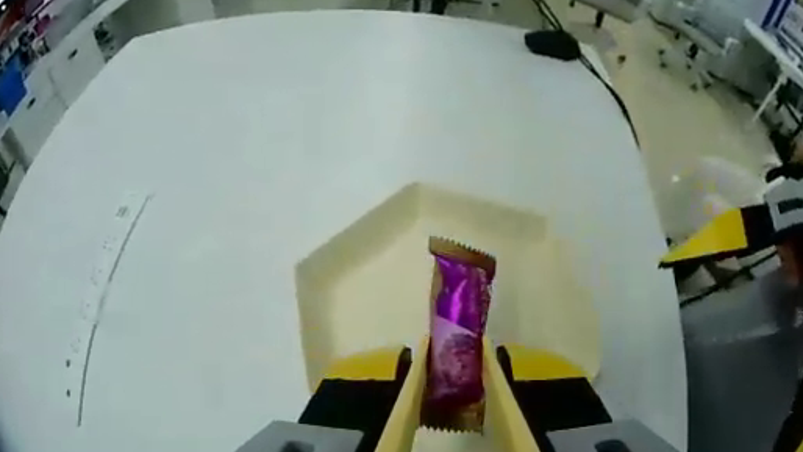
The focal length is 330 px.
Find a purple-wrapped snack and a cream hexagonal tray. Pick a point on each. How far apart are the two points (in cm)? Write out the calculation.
Purple-wrapped snack: at (464, 272), depth ≈ 14.3 cm
Cream hexagonal tray: at (364, 282), depth ≈ 23.7 cm
Difference across the image ≈ 7.6 cm
Depth difference = 23.7 − 14.3 = 9.4 cm
Straight-line distance = √(difference across the image² + depth difference²) = √(7.6² + 9.4²) = 12.1 cm
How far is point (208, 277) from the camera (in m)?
0.22
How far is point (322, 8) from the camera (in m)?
2.12
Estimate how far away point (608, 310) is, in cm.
24.5
